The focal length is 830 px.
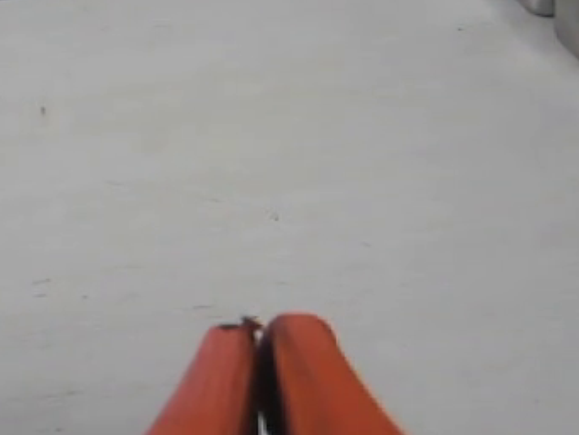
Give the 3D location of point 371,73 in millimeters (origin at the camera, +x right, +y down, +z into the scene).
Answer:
(50, -88, 508)

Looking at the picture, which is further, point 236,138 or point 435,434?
point 236,138

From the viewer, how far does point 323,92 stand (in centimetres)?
49.5

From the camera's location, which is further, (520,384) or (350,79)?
(350,79)

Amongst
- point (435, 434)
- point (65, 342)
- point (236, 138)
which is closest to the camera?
point (435, 434)

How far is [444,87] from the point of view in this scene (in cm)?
48.8

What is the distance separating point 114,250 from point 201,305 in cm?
6.0

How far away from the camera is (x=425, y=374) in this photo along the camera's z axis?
13.12 inches

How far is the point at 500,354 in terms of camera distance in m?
0.338

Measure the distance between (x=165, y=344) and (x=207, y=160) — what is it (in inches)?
5.09

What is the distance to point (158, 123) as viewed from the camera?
48.3 cm

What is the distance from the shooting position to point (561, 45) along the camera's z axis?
1.683 feet

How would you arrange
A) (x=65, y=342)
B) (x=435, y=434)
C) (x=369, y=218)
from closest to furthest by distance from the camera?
(x=435, y=434)
(x=65, y=342)
(x=369, y=218)

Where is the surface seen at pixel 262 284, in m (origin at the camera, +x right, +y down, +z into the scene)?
(-0.012, 0.030, 0.376)

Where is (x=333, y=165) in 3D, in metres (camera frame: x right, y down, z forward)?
(0.023, -0.027, 0.439)

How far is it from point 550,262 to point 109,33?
348 mm

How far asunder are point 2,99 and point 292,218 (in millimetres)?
224

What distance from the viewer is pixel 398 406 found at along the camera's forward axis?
0.322 metres

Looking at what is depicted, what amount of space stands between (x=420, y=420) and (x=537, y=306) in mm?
77

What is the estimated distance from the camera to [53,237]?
41.2 centimetres

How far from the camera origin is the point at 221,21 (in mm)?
577

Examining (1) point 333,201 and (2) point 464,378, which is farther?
(1) point 333,201

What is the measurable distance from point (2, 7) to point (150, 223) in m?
0.305
